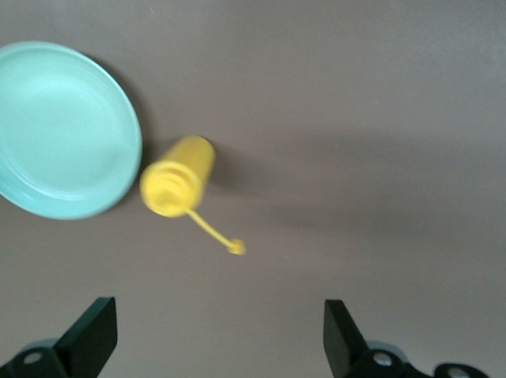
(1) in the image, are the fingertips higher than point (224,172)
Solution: no
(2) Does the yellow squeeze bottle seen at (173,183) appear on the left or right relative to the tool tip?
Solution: left
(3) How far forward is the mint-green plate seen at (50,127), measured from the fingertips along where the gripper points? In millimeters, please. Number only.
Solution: 265
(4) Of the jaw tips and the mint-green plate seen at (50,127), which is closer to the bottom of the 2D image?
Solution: the jaw tips
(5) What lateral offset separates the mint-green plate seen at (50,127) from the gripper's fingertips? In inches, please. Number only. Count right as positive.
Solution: -8.6
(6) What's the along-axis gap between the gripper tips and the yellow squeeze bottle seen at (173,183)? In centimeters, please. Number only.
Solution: 12.6
